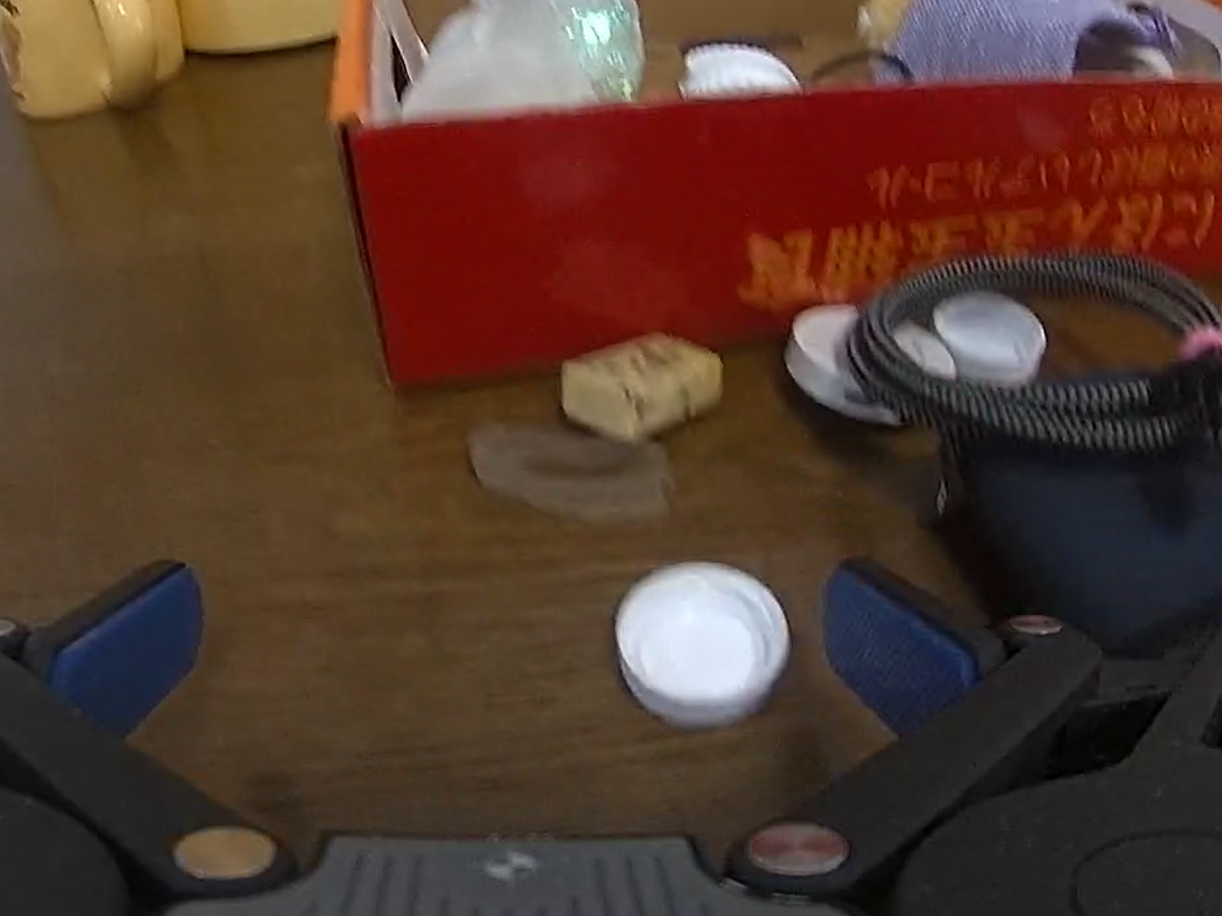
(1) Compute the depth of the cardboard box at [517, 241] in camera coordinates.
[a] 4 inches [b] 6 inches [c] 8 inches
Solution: [c]
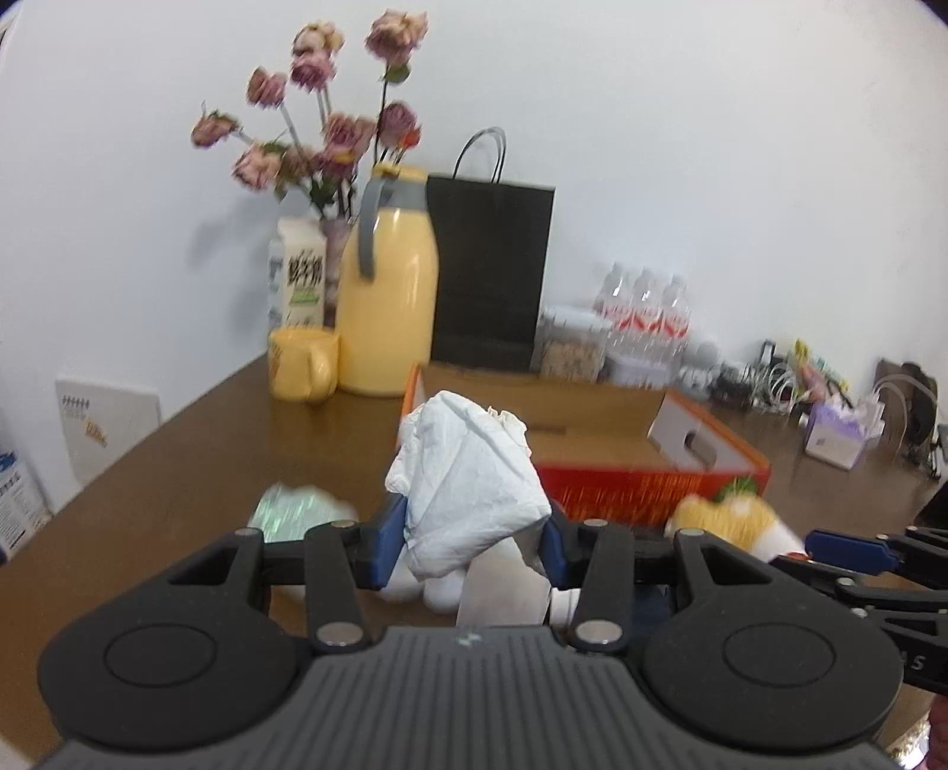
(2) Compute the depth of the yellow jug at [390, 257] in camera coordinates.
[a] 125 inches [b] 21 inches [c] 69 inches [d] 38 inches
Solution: [b]
